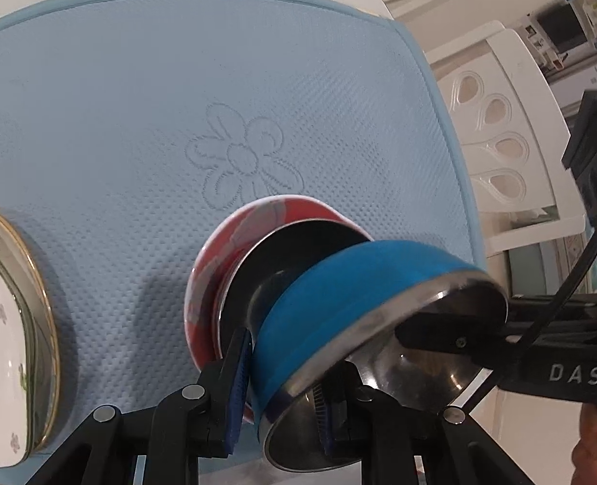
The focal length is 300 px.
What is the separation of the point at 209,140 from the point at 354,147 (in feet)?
0.446

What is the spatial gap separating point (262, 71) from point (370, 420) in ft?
0.898

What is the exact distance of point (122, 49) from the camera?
0.615 ft

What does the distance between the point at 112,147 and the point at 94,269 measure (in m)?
0.090

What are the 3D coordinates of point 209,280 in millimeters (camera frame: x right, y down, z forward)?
(-41, 17, 131)

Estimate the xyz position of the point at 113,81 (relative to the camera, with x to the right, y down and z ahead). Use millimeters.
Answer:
(-149, -137, 182)

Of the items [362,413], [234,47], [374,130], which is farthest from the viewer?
[374,130]

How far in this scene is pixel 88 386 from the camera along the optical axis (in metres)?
0.146

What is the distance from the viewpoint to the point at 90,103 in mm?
173

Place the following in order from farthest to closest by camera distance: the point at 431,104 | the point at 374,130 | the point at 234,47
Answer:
the point at 431,104, the point at 374,130, the point at 234,47

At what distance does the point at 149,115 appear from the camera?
0.193 metres

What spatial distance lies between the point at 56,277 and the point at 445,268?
218 mm

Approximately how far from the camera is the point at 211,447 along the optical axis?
0.198 feet

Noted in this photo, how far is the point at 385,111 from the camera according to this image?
300 millimetres

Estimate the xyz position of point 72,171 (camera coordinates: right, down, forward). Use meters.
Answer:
(-0.161, -0.055, 0.164)

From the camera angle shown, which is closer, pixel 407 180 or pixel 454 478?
pixel 454 478

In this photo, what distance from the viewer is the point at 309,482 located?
0.672ft

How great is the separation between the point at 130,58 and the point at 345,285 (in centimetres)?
25.7

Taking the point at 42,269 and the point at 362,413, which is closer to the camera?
the point at 362,413

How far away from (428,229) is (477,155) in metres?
0.217

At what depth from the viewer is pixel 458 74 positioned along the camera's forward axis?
381 millimetres

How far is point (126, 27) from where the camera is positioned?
7.50 inches
